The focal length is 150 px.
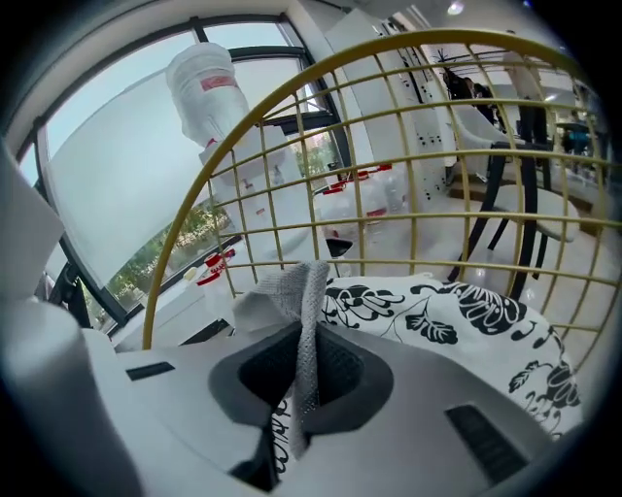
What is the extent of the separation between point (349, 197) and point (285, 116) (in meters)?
0.878

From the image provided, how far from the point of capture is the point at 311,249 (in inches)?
25.27

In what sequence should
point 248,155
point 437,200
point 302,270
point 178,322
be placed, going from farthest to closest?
1. point 437,200
2. point 178,322
3. point 248,155
4. point 302,270

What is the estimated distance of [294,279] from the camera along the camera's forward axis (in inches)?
4.50

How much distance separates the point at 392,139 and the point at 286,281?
138.8cm

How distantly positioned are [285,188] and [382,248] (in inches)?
31.09

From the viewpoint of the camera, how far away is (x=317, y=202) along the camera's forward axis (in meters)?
0.853

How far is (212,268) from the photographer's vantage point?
51.8cm

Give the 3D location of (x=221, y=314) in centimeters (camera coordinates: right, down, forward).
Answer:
(-34.3, 25.5, 51.4)

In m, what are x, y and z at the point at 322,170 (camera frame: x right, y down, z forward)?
(0.158, -0.838, 1.396)

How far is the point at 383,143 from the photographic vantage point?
3.197 feet

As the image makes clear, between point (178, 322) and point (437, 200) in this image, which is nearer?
point (178, 322)

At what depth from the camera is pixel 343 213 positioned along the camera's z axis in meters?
0.850

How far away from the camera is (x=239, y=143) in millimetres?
382

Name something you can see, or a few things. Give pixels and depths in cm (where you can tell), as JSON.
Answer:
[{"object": "cloth", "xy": [296, 288], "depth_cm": 11.4}, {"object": "cushion", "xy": [458, 315]}]

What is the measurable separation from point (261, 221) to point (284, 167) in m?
0.216

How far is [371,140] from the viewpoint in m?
1.041
